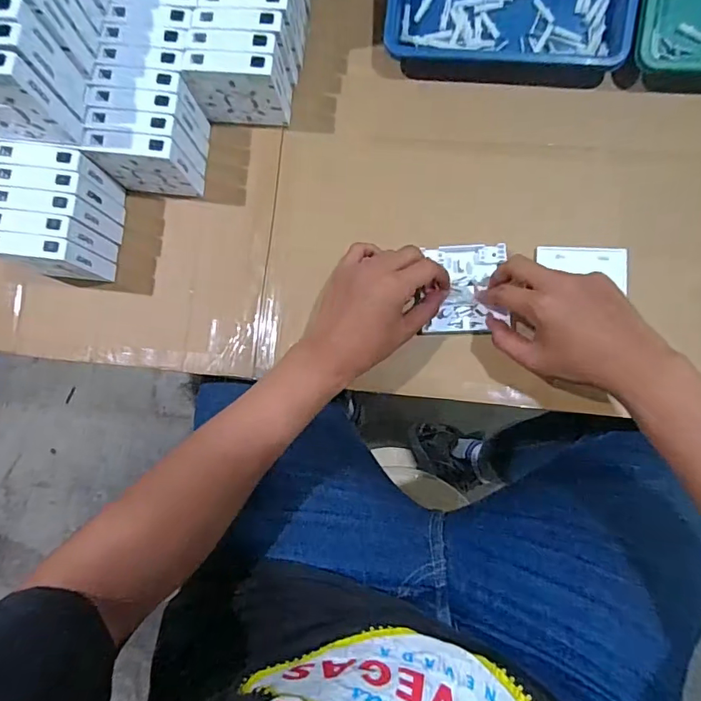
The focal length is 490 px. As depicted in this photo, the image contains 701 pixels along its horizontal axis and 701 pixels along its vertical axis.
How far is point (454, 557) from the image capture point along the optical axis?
424 mm

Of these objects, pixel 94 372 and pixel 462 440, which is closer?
pixel 462 440

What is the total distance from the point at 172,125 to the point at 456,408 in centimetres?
88.6

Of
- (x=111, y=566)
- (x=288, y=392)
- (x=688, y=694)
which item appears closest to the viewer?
(x=111, y=566)

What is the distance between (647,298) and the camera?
1.558ft

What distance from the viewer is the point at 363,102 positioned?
52.2 centimetres

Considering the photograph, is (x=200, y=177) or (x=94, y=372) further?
(x=94, y=372)

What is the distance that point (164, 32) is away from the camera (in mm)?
457

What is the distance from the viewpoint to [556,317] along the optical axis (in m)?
0.381

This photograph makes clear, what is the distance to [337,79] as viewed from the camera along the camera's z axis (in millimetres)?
528

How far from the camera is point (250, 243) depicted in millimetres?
521

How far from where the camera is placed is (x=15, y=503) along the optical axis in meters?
1.263

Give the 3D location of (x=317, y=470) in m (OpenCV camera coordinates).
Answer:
(-0.032, 0.116, 0.467)

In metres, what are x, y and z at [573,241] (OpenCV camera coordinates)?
(0.231, -0.113, 0.503)

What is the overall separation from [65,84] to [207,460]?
0.353 m

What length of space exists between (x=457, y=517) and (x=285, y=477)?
175mm

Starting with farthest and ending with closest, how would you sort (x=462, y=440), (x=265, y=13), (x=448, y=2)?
(x=462, y=440), (x=448, y=2), (x=265, y=13)

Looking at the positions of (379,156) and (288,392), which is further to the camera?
(379,156)

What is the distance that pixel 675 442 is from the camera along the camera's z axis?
13.79 inches

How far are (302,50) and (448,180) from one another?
21.0cm

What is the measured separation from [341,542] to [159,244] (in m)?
0.363

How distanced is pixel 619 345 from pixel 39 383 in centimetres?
136.7

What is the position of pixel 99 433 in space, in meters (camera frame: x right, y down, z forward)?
(-0.667, 0.219, 1.288)
